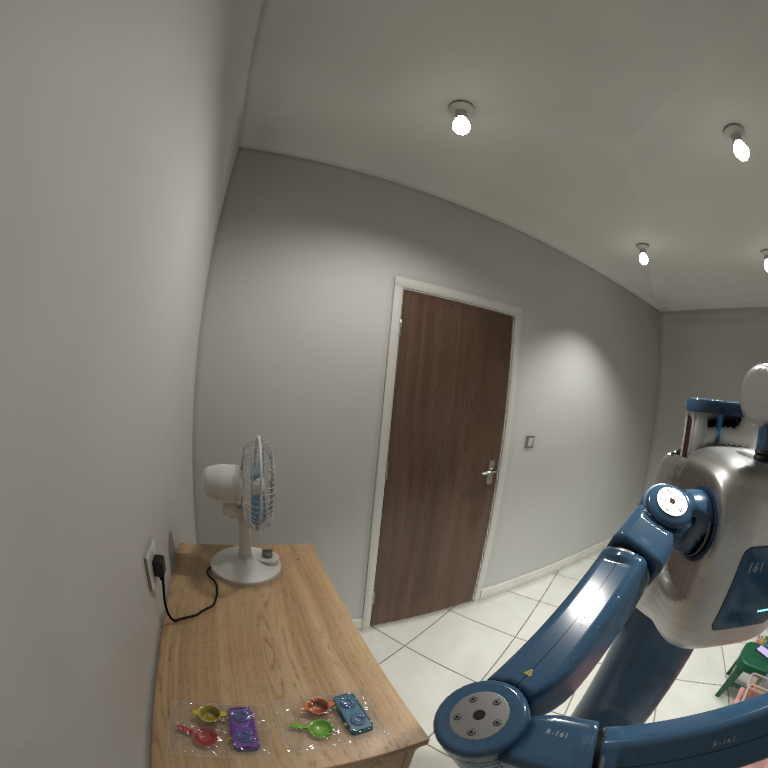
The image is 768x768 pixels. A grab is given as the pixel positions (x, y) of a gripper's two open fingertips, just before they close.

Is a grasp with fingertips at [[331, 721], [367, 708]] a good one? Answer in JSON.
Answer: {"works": true}

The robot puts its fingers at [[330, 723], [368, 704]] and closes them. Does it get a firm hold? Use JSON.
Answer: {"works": true}

